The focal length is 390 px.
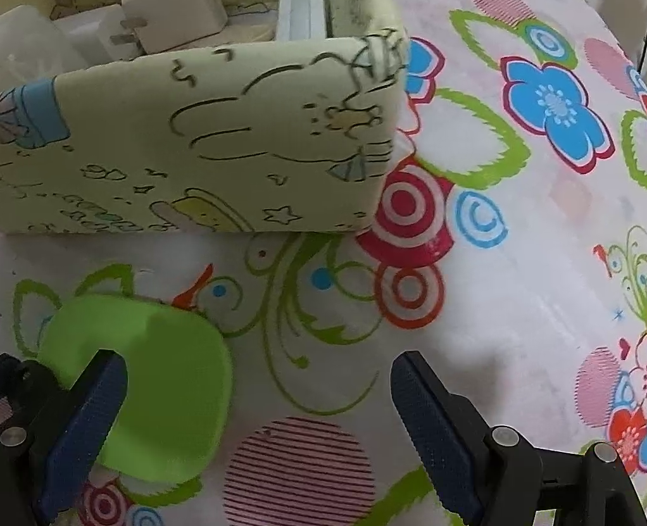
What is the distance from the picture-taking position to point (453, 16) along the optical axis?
0.695ft

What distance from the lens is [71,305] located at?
0.483ft

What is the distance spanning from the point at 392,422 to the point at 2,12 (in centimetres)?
27.8

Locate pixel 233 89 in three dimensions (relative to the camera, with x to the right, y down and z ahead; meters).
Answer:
(-0.018, -0.037, 0.076)

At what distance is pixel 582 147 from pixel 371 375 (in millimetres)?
172

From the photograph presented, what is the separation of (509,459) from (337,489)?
8.3 cm

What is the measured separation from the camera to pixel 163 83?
0.237 feet

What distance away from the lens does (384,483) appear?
13.1 cm

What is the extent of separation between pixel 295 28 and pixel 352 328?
12.1 cm

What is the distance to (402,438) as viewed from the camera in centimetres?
13.7

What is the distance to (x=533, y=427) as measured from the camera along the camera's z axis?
0.449 ft

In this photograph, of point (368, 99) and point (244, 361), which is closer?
point (368, 99)

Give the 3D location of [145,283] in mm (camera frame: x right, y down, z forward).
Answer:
(-76, 9, 155)

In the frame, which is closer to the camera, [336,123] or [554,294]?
[336,123]

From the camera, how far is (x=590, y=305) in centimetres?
15.2

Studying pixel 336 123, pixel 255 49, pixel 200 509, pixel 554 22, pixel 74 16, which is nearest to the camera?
pixel 255 49

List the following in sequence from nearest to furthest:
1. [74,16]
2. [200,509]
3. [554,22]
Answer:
[200,509]
[74,16]
[554,22]

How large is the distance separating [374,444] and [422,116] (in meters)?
0.151

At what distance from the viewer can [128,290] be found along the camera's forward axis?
154mm

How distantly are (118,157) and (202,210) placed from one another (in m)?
0.042

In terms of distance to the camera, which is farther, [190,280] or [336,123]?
[190,280]

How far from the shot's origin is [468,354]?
0.147 meters

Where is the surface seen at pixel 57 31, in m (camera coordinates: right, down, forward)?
(-0.106, -0.097, 0.112)
